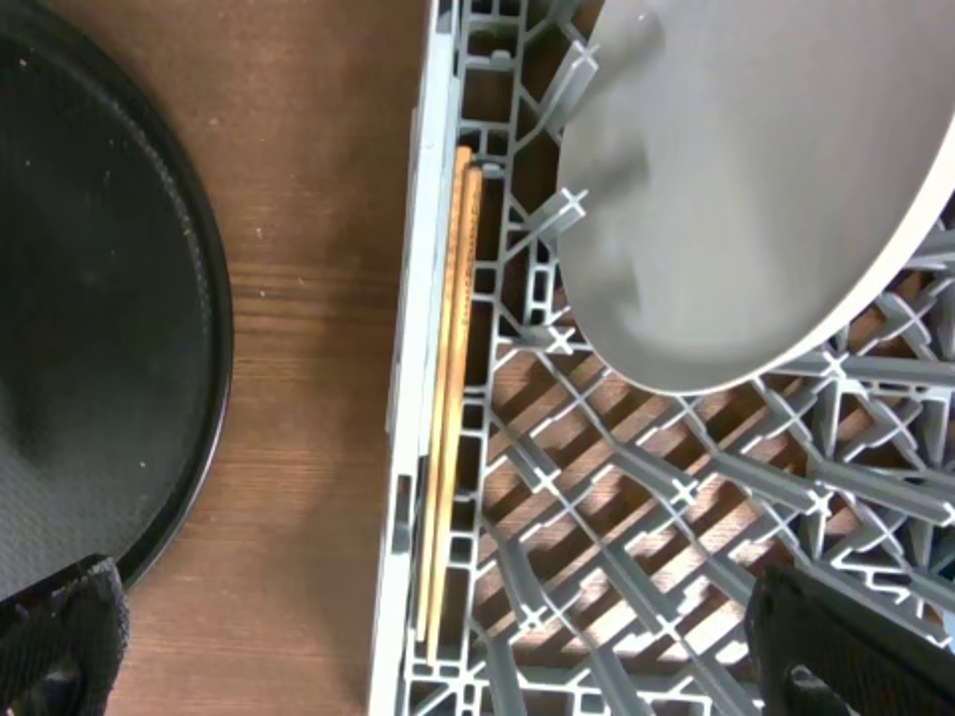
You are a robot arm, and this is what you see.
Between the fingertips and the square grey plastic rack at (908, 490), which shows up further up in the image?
The square grey plastic rack at (908, 490)

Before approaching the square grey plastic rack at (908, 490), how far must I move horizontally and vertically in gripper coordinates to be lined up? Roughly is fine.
Right by 200 mm, down by 91 mm

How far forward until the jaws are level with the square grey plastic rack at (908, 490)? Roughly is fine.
About 150 mm

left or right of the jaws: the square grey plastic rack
Right

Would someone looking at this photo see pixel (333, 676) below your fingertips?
Yes

